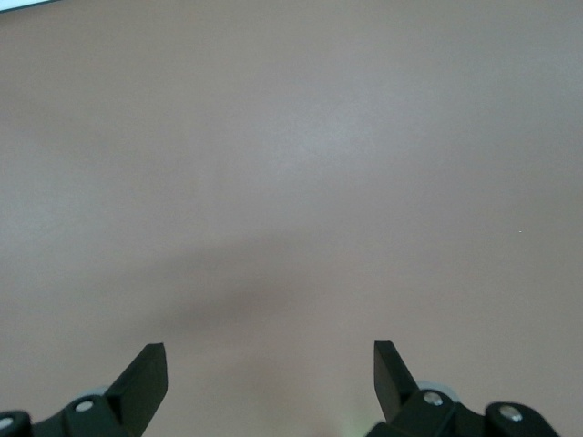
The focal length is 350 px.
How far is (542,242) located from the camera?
0.657 m

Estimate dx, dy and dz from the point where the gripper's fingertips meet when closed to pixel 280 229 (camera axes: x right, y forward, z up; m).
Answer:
(-0.014, 0.485, 0.042)

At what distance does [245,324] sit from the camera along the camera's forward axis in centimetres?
66.6

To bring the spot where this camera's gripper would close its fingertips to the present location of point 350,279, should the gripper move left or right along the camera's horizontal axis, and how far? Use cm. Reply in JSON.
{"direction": "right", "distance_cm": 11.6}

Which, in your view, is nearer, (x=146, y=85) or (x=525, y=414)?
(x=525, y=414)

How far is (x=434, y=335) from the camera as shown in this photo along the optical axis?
669mm

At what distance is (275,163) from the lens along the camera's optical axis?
0.638 m

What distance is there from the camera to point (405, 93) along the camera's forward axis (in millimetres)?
629

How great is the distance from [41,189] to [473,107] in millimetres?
798

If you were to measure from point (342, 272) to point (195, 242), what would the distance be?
277 millimetres

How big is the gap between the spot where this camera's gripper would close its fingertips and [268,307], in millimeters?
511

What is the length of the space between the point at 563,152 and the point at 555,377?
0.433 m

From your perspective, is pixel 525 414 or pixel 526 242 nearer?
pixel 525 414

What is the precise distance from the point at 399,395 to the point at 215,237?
56.4 cm

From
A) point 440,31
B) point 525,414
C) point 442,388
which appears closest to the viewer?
point 525,414

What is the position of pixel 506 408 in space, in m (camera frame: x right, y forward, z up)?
(0.059, 0.097, -0.053)

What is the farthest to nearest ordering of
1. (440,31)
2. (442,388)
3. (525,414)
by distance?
(442,388) > (440,31) > (525,414)

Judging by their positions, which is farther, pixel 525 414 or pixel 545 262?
pixel 545 262

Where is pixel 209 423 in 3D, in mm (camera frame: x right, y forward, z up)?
(-164, 683, -399)

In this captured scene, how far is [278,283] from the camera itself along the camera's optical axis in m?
0.657

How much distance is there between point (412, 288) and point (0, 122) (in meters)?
0.806

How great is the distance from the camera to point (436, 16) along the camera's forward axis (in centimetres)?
61.6

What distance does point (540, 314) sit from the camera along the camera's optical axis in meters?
0.669

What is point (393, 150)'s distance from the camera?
0.638 m

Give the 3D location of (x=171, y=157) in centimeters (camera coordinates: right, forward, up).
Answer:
(-22.0, 63.4, 11.3)

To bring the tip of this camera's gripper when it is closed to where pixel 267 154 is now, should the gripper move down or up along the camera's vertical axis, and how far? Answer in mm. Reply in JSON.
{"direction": "up", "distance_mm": 178}

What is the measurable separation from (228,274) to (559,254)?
625 millimetres
